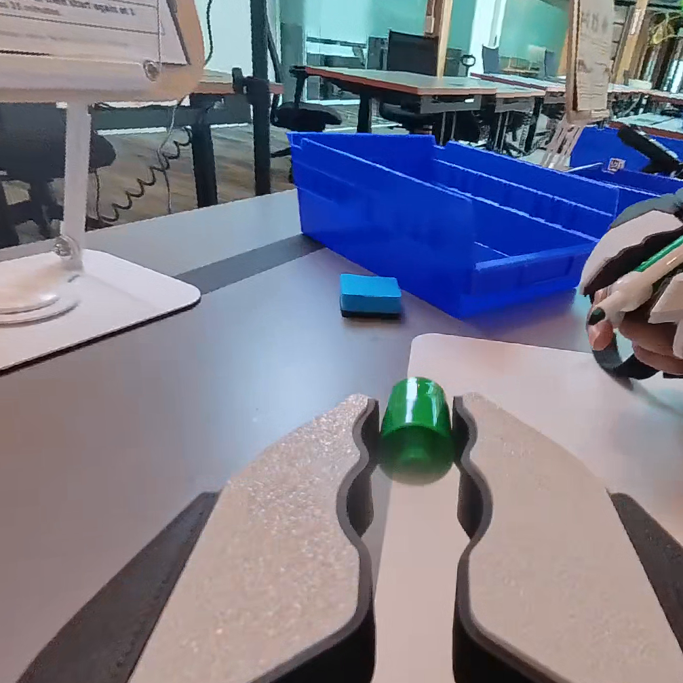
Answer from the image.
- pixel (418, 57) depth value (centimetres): 510
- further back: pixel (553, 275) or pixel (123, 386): pixel (553, 275)
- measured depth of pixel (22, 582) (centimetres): 23
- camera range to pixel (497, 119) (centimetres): 465
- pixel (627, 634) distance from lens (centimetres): 6
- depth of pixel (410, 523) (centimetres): 26
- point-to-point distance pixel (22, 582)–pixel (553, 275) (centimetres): 48
